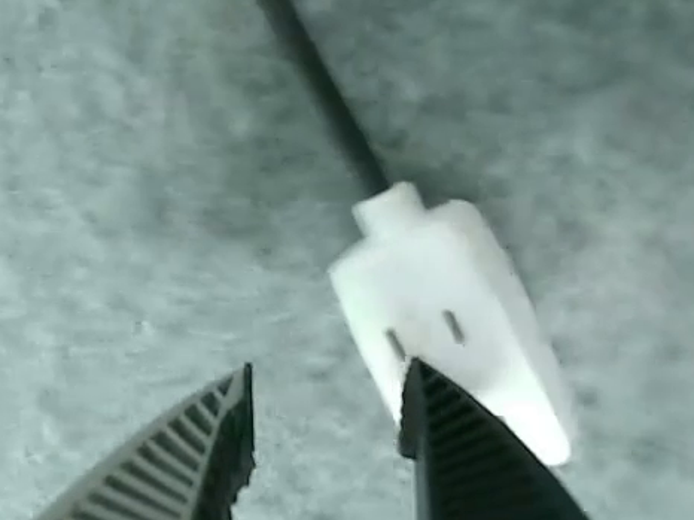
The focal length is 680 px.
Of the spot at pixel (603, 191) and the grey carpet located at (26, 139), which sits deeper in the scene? the grey carpet located at (26, 139)
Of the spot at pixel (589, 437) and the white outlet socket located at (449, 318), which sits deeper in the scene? the spot at pixel (589, 437)
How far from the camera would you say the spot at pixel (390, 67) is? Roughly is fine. 15 cm
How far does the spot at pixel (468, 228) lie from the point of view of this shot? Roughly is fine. 14 cm
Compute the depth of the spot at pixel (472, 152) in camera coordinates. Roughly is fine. 15 cm
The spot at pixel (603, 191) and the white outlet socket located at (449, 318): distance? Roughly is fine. 4 cm
